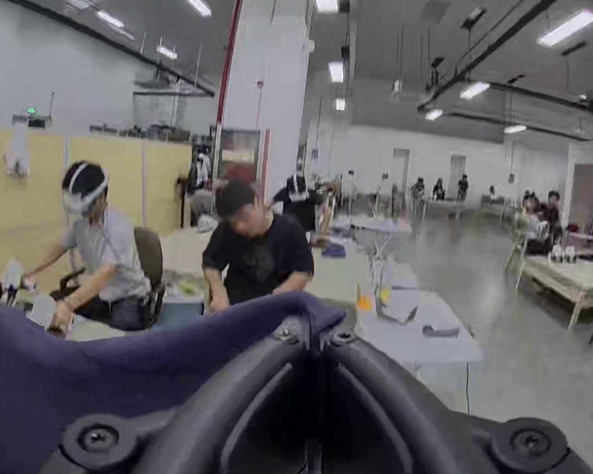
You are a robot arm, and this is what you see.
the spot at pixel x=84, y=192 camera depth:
3.8 feet
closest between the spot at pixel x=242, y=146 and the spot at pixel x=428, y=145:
the spot at pixel x=242, y=146
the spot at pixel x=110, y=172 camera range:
8.0 feet
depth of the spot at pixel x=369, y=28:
21.6 feet
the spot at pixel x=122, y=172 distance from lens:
8.5 feet
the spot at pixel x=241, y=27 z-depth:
12.1 feet
